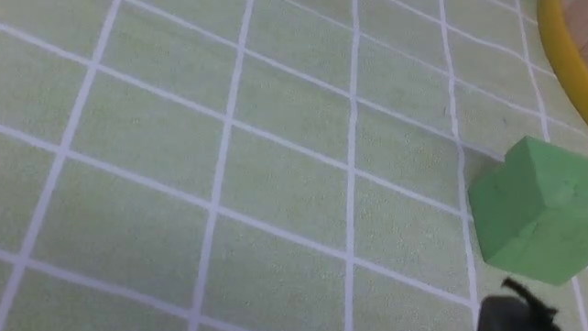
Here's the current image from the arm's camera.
3D distance between point 166,112 and point 358,34 ... 11.4 cm
direct distance point 524,67–point 420,255 ... 15.7 cm
nearer item, point 524,67 vs point 420,255 ... Point 420,255
distance from camera to point 358,34 ... 34.7 cm
real distance point 3,171 to point 68,297 ... 4.1 cm
